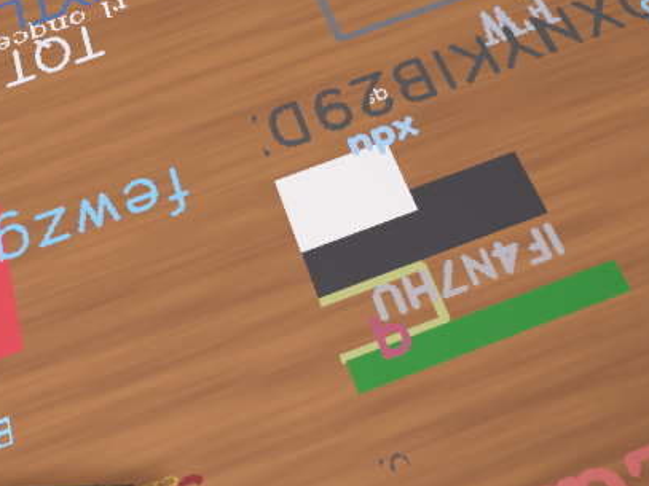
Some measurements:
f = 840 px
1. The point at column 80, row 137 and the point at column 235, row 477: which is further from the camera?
point at column 80, row 137
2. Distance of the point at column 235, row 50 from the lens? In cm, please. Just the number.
36.5
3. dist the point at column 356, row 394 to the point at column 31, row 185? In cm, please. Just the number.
16.1
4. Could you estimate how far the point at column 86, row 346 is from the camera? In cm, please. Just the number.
31.4
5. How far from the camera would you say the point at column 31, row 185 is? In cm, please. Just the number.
34.7
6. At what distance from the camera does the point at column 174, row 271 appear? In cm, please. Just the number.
32.3
